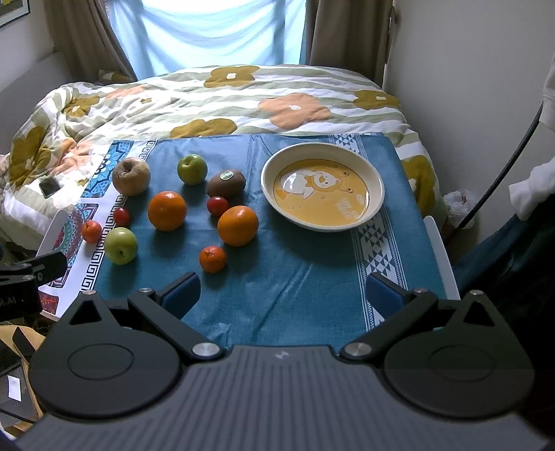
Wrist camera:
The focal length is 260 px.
Check whether the width of the tangerine is under 6 cm.
yes
The tangerine — depth?
It's 32.6 cm away.
The empty yellow bowl — depth?
It's roughly 43.9 cm from the lens.
